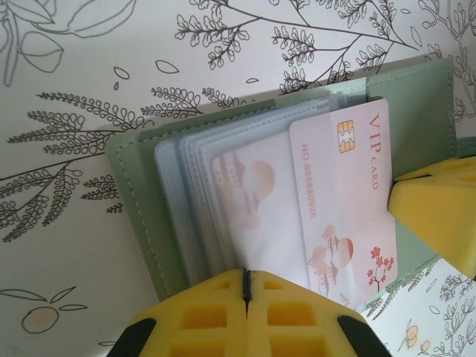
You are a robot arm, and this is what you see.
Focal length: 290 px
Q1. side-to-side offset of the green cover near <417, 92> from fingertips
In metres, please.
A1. 0.081 m right

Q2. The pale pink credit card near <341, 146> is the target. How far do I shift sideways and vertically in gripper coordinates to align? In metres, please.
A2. 0.036 m right, then 0.035 m up

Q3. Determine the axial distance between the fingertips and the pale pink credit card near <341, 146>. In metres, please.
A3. 0.034 m

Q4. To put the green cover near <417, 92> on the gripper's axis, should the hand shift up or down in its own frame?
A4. up

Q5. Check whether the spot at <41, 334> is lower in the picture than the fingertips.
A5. yes

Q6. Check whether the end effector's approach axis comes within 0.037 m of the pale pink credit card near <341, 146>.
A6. no

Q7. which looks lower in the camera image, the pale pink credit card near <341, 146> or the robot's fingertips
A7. the robot's fingertips

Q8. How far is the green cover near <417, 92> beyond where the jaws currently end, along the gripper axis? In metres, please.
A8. 0.070 m

